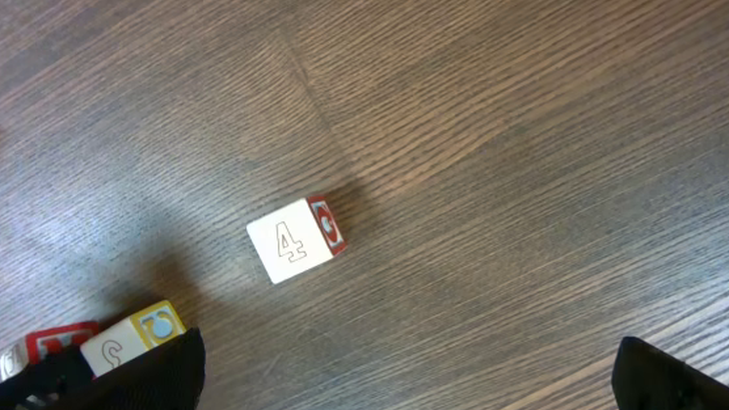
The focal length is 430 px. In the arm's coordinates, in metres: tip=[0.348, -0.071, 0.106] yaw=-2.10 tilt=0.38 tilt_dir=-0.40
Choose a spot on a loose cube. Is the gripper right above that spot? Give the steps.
Loose cube: pixel (296, 242)
Spot straight below the gripper: (421, 259)
Gap right in the picture ≈ -0.054 m
Gap up in the picture ≈ 0.011 m
Picture right, in the arm's axes = (cos(yaw), sin(yaw)) = (cos(-2.10), sin(-2.10)) = (-0.505, -0.863)
Picture up, in the arm's axes = (-sin(yaw), cos(yaw)) = (0.863, -0.505)
Move = gap right × picture right + gap up × picture up = -0.054 × (-0.505, -0.863) + 0.011 × (0.863, -0.505) = (0.037, 0.041) m
Target = tip + move = (0.348, -0.071) + (0.037, 0.041) = (0.385, -0.030) m
Distance to move = √(0.037² + 0.041²) = 0.055 m
Lined up (within 0.02 m)? 0.055 ≥ 0.02, so no
